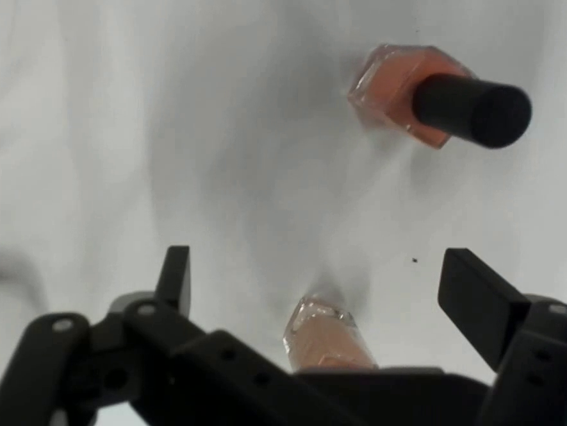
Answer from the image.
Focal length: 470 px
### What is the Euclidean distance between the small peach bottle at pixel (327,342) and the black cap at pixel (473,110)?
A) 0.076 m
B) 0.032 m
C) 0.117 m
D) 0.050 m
C

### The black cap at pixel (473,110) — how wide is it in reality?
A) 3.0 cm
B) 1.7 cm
B

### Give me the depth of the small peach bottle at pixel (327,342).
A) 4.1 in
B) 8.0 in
B

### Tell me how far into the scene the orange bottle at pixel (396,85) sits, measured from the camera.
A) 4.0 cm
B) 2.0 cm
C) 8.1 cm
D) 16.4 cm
D

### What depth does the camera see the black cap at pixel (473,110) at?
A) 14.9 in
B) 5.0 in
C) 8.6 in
B

